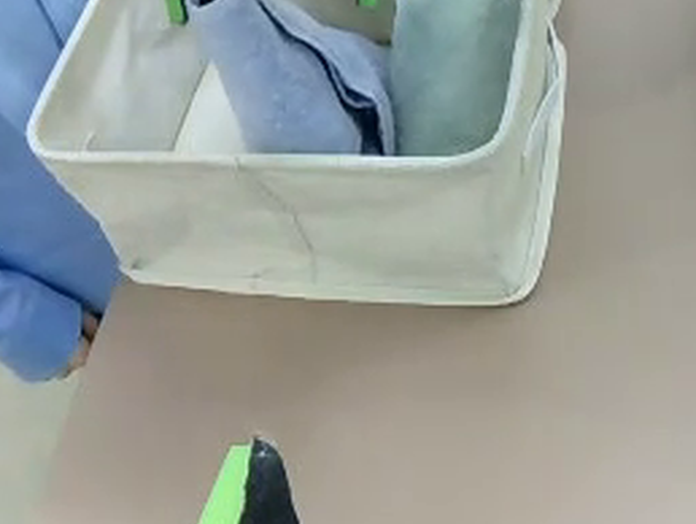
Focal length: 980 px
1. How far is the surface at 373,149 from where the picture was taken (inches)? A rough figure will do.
About 22 inches.
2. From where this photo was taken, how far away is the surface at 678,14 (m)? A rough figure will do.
About 0.66 metres.
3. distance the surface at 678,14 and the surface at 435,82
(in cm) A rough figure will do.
About 23 centimetres.
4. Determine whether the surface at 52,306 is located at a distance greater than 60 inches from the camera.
No.
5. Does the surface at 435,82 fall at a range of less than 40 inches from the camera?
Yes.
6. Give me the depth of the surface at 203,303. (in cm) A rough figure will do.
About 62 centimetres.
